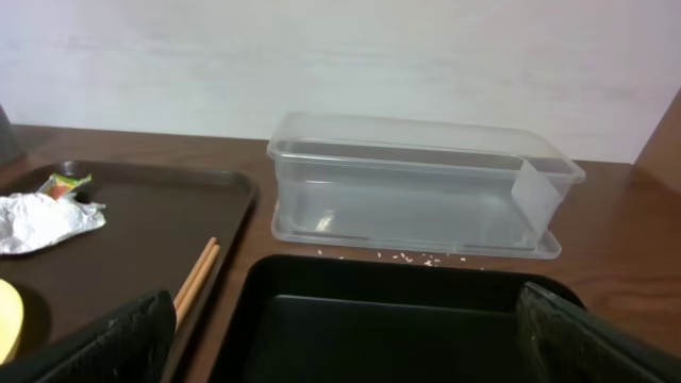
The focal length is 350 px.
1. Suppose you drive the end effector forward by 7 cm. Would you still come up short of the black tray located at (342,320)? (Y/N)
Y
